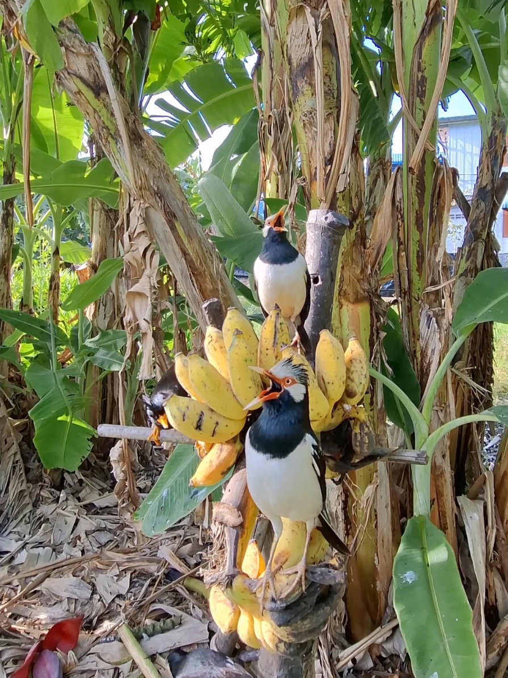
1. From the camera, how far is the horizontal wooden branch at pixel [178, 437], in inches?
30.1 in
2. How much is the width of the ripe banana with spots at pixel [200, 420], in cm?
4.0 cm
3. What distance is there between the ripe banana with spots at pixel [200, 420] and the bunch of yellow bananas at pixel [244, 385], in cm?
6.0 cm
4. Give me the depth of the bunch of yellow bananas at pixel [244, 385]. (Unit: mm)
693 mm
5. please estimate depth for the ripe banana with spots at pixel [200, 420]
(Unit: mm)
683 mm
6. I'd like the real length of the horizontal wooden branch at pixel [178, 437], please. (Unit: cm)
40.7 cm
